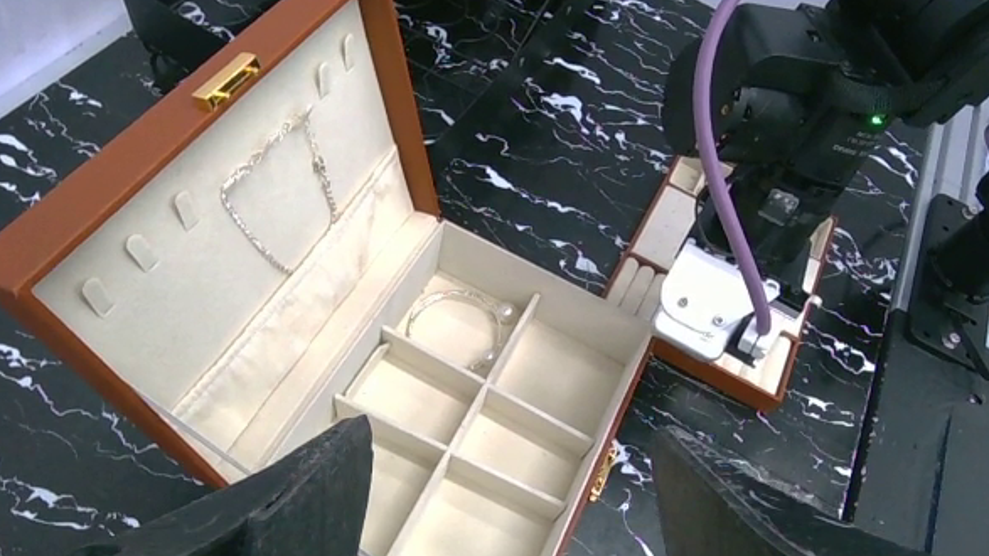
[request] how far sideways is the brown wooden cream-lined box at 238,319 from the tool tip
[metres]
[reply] Should be 0.145m to the left.
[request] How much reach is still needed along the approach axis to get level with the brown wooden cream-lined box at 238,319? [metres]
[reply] It's 0.150m.
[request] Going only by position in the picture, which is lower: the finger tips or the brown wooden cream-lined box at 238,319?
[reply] The finger tips are lower in the picture.
